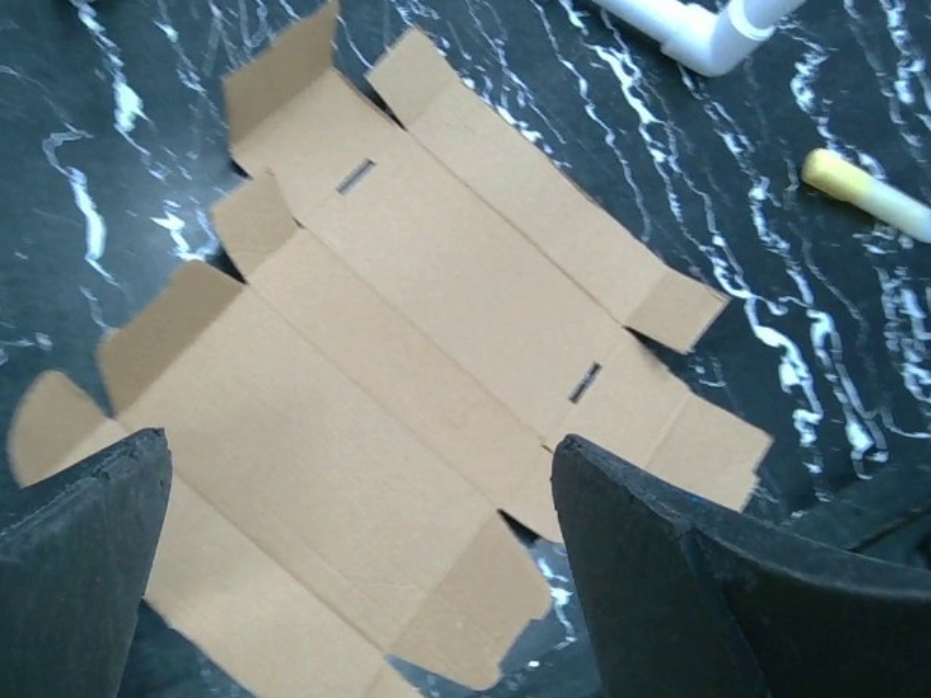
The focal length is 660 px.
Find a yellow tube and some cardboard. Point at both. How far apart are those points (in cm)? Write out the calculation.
Yellow tube: pixel (832, 174), depth ~ 44.9 cm
Cardboard: pixel (364, 386), depth ~ 34.0 cm
Gap in the image plane ~ 35.5 cm
Depth gap = 44.9 - 34.0 = 10.9 cm
Total distance = sqrt(gap in the image plane**2 + depth gap**2) = sqrt(35.5**2 + 10.9**2) = 37.1 cm
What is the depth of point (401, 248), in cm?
36.4
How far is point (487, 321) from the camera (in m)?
0.368
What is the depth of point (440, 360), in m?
0.355
